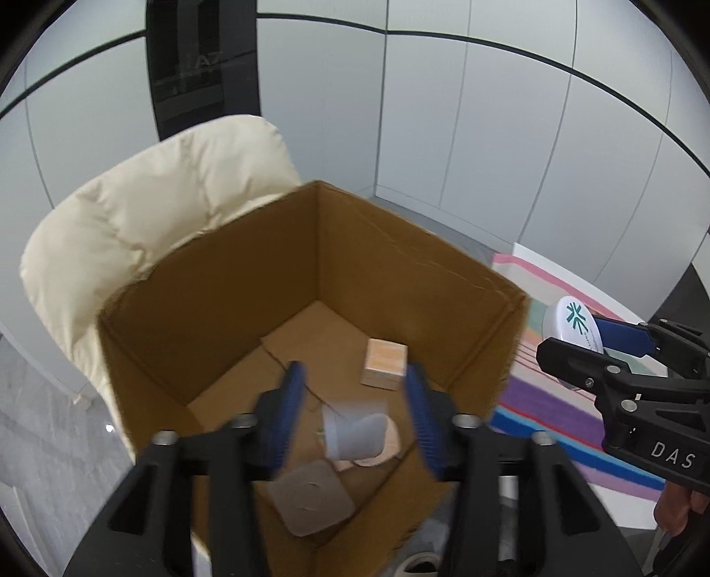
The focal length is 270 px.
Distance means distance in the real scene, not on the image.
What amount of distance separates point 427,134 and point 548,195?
2.156 ft

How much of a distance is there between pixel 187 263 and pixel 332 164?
114.6 centimetres

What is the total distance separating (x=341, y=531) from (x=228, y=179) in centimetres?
52.3

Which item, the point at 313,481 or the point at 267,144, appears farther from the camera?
the point at 267,144

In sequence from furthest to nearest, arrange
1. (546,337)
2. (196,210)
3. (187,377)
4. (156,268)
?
1. (196,210)
2. (187,377)
3. (156,268)
4. (546,337)

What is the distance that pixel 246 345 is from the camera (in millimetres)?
370

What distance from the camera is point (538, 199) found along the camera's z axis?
3.178ft

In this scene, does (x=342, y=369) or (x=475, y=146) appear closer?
(x=342, y=369)

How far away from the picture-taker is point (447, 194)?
129.3 cm

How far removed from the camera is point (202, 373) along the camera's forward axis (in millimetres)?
317

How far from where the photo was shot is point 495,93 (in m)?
0.79

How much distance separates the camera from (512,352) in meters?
0.17

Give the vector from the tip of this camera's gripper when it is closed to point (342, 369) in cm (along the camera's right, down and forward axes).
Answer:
(-1.4, 6.5, 25.3)

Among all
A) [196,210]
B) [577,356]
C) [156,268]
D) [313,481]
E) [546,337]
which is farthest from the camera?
[196,210]

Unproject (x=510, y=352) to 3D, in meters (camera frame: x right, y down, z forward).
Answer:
(0.116, 0.037, 0.172)

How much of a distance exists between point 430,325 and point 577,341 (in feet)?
0.71

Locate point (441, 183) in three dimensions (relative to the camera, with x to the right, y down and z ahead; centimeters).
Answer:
(46.6, -61.7, 127.7)

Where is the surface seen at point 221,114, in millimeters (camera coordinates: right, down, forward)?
(-1148, -1635, 1771)

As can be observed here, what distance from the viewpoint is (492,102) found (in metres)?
0.83

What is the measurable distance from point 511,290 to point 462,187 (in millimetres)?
1214

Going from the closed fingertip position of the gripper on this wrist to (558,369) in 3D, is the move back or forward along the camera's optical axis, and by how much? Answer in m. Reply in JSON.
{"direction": "back", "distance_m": 0.025}

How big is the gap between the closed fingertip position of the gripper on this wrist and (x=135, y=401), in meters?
0.18

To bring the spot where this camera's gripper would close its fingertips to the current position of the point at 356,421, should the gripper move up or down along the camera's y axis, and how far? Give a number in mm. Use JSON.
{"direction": "down", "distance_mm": 21}

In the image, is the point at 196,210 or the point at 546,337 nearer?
the point at 546,337

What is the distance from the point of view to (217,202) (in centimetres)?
39.9

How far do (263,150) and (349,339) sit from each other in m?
0.35

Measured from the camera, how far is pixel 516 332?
18.6cm
